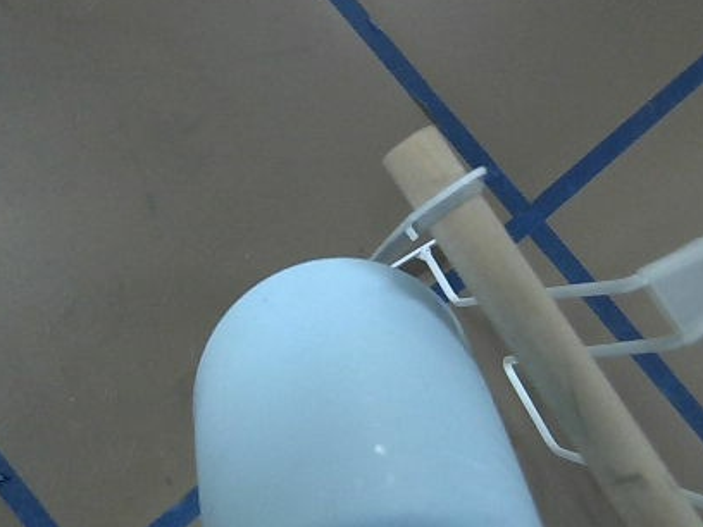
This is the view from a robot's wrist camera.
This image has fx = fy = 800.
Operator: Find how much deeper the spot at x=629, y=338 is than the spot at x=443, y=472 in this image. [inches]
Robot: 9.0
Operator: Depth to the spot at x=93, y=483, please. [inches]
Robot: 12.2
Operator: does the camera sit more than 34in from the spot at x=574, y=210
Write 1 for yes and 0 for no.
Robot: 0
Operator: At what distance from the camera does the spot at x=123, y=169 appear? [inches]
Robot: 13.3
